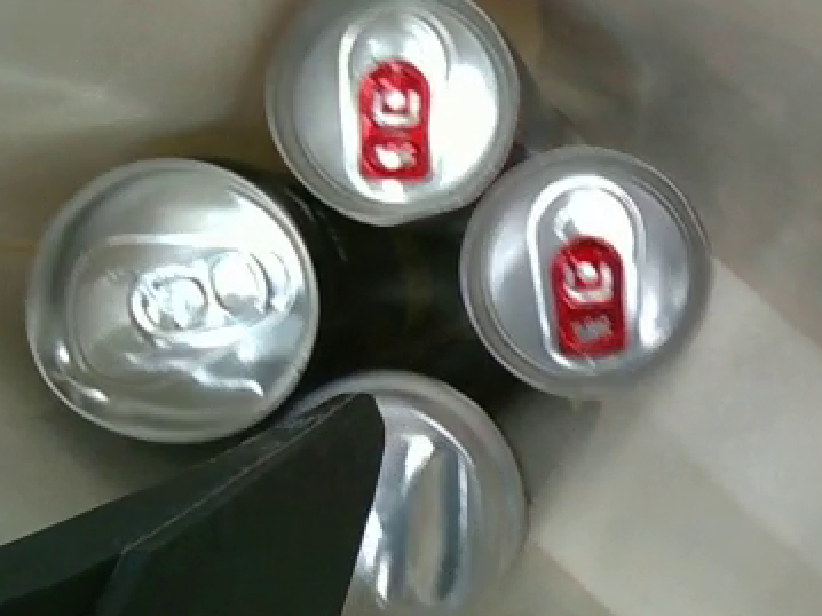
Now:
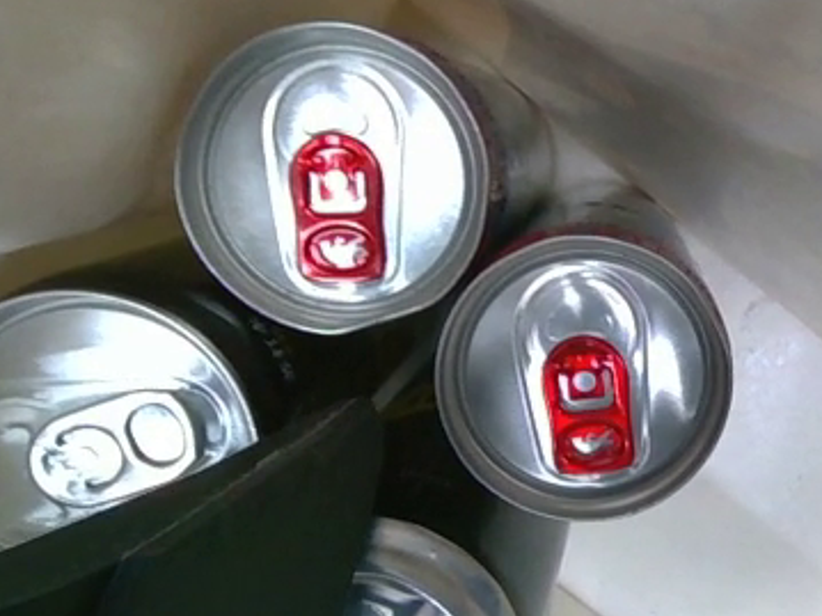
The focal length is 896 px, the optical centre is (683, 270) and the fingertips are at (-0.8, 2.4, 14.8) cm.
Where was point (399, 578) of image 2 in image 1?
[421, 418]
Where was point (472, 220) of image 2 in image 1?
[503, 140]
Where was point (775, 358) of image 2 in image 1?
[763, 358]
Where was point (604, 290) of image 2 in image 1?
[610, 201]
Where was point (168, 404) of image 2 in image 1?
[248, 263]
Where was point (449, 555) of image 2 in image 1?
[465, 407]
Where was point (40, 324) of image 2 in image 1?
[152, 188]
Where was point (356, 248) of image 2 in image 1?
[406, 156]
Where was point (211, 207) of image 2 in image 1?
[293, 116]
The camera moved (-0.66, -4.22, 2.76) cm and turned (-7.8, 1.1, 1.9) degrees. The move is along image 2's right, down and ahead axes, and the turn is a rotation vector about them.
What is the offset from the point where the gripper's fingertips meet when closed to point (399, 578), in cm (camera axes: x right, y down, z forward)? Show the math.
Same point in image 1: (421, 418)
Lens distortion: small
Without the rotation = (421, 418) rotated by (7.8, -1.1, -1.9) degrees = (409, 304)
Shift in y = 304 - 578 = -274 px
Pixels from centre = 304 - 270 = 34 px
Depth = (focal length × move down - pixels from centre × move ahead) / shift = (896 × (-4.22) - 34 × 2.76) / (-274) = (-3781.12 - 93.84) / (-274) = -3874.96 / (-274) = 14.1 cm
Right of the camera = (x - centre x) × depth / focal length = (399 - 683) × 14.1 / 896 = -4.5 cm
Down from the camera = (y - centre y) × depth / focal length = (578 - 270) × 14.1 / 896 = 4.8 cm
From the fingertips = (right, down, depth) - fingertips = (-4.5, 4.8, 14.1) - (-0.8, 2.4, 14.8) = (-3.7, 2.4, -0.7) cm
Is that point where the fingertips would close? maybe
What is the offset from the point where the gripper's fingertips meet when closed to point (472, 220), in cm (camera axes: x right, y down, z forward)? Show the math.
Same point in image 1: (503, 140)
Lens distortion: small
Without the rotation = (503, 140) rotated by (7.8, -1.1, -1.9) degrees = (473, 18)
Shift in y = 18 - 220 = -202 px
Pixels from centre = 18 - 270 = -252 px
Depth = (focal length × move down - pixels from centre × move ahead) / shift = (896 × (-4.22) - (-252) × 2.76) / (-202) = (-3781.12 - (-695.52)) / (-202) = -3085.6 / (-202) = 15.3 cm
Right of the camera = (x - centre x) × depth / focal length = (472 - 683) × 15.3 / 896 = -3.6 cm
Down from the camera = (y - centre y) × depth / focal length = (220 - 270) × 15.3 / 896 = -0.9 cm
From the fingertips = (right, down, depth) - fingertips = (-3.6, -0.9, 15.3) - (-0.8, 2.4, 14.8) = (-2.8, -3.3, 0.5) cm
Is that point where the fingertips would close? no
